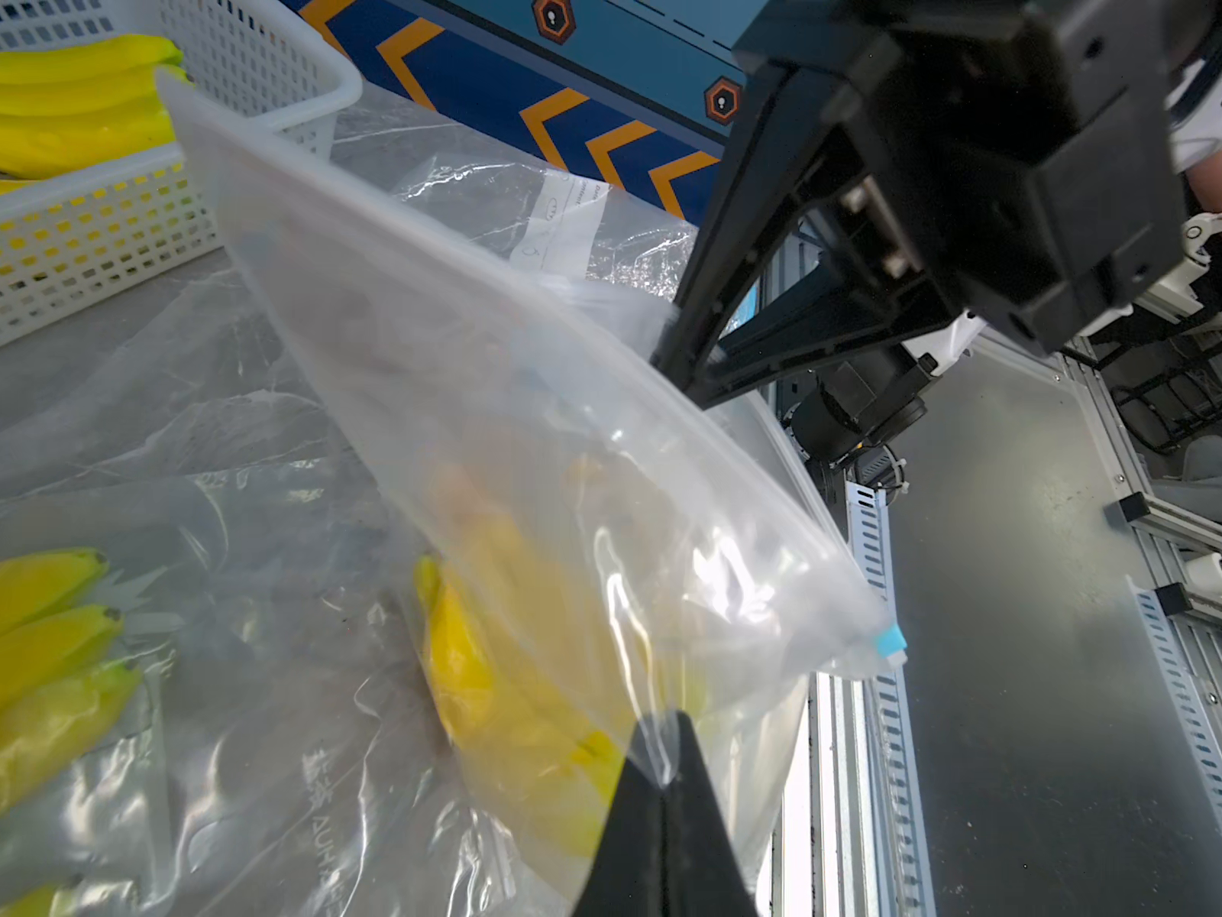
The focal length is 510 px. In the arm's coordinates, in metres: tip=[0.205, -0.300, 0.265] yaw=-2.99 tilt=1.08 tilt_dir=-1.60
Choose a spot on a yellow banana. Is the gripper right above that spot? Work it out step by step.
Yellow banana: at (88, 708)
Spot straight below the gripper: (520, 790)
Offset right in the image ≈ -0.195 m
Offset up in the image ≈ 0.025 m
Image right, in the arm's axes = (cos(yaw), sin(yaw)) = (cos(-2.99), sin(-2.99)) = (-0.989, -0.151)
Image up, in the arm's axes = (-sin(yaw), cos(yaw)) = (0.151, -0.989)
Move = offset right × image right + offset up × image up = -0.195 × (-0.989, -0.151) + 0.025 × (0.151, -0.989) = (0.197, 0.005) m
Goal = tip + move = (0.205, -0.300) + (0.197, 0.005) = (0.402, -0.295) m
Distance to move = √(0.197² + 0.005²) = 0.197 m
Lined up (within 0.02 m)? 0.197 ≥ 0.02, so no
